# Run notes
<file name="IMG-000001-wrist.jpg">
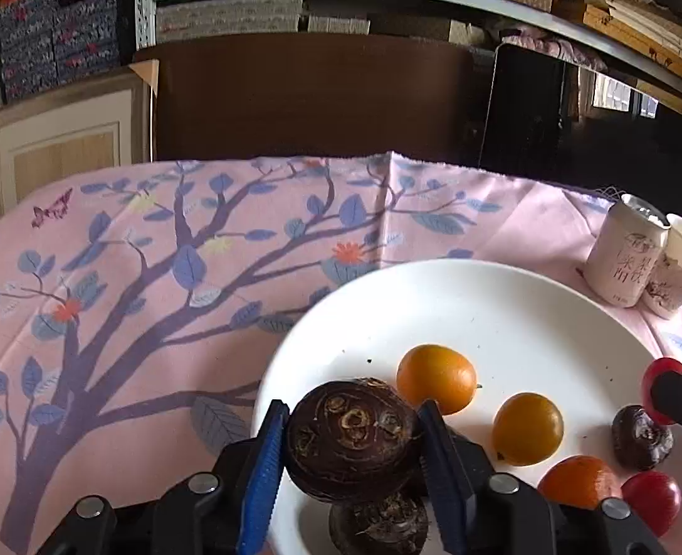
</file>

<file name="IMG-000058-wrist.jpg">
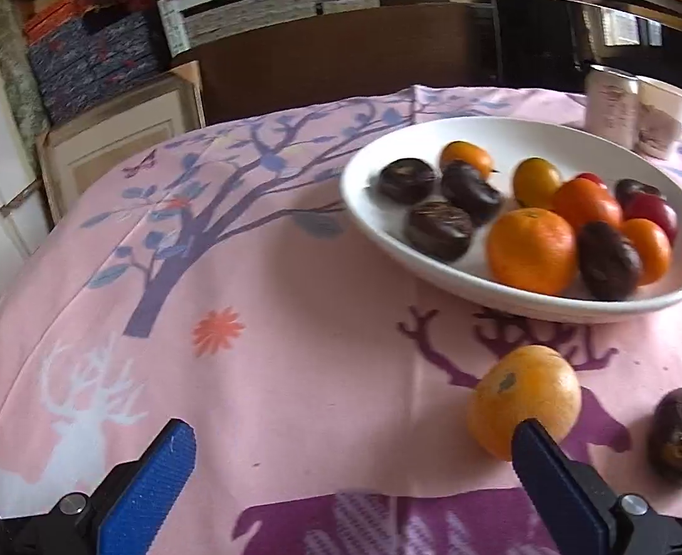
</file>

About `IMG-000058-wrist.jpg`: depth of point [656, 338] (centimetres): 15.0
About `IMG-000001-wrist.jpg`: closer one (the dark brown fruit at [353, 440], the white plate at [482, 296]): dark brown fruit
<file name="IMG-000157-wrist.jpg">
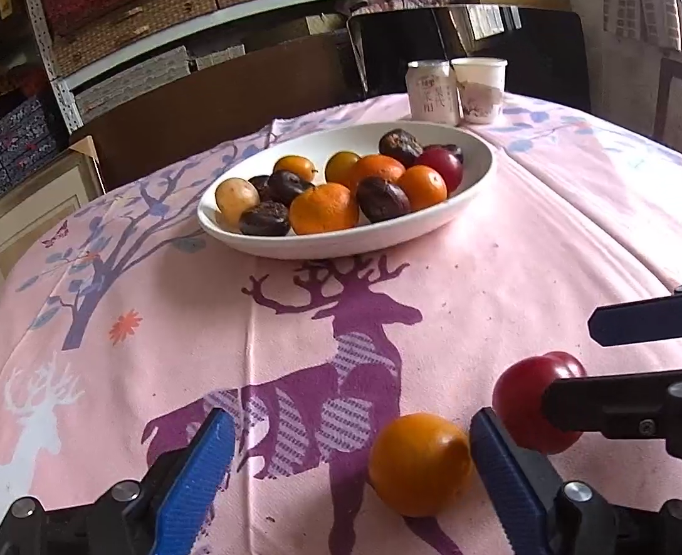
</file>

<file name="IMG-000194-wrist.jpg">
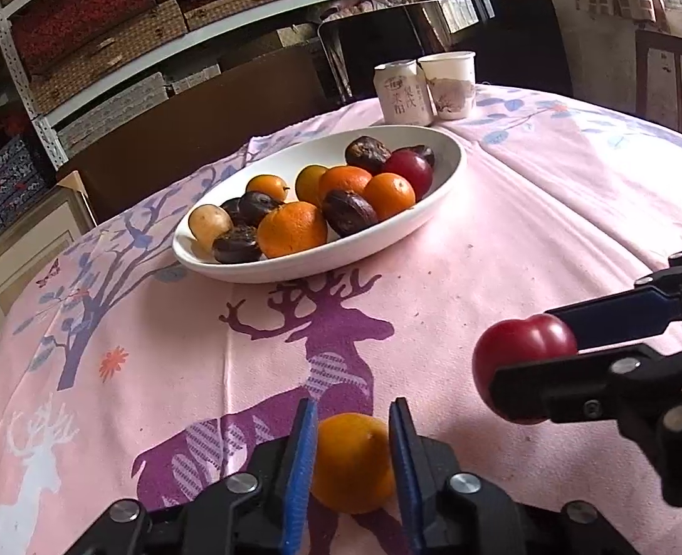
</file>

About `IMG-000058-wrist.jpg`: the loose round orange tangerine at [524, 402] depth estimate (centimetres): 11.0
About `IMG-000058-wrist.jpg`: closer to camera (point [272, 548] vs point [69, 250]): point [272, 548]
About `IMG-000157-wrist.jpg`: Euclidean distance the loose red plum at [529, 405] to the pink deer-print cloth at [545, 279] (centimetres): 11.8
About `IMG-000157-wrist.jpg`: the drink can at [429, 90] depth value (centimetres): 43.2
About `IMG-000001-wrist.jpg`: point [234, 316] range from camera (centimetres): 24.9
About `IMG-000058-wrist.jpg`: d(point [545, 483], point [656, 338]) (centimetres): 13.6
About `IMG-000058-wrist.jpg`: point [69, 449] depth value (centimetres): 15.2
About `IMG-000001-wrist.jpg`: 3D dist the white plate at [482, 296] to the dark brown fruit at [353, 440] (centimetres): 18.0
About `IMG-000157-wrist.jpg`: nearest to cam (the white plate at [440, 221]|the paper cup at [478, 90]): white plate
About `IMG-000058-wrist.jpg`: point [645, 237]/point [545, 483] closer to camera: point [545, 483]
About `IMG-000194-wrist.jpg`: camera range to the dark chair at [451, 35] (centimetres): 223.7
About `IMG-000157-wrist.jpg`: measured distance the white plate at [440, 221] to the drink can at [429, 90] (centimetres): 27.7
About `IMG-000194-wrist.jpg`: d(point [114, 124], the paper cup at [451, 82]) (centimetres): 108.2
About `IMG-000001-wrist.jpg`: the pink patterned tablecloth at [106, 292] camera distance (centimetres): 25.5
